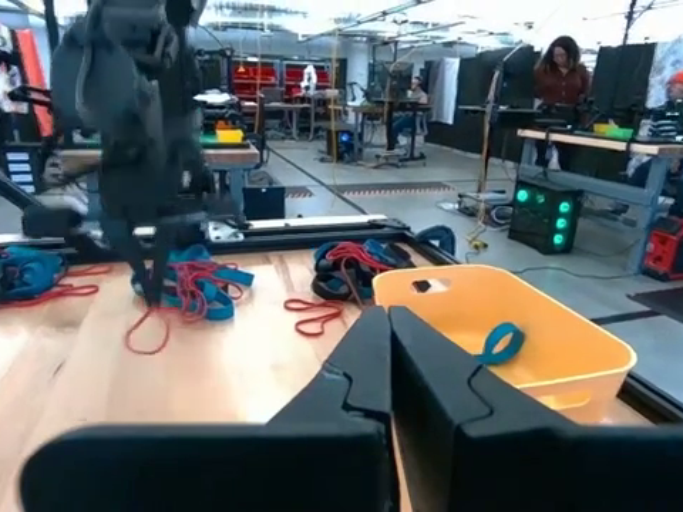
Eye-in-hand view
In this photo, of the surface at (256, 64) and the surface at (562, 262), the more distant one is the surface at (256, 64).
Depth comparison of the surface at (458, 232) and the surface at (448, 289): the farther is the surface at (458, 232).
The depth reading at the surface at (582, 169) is 11.5 ft.
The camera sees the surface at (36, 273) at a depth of 1.9 ft.
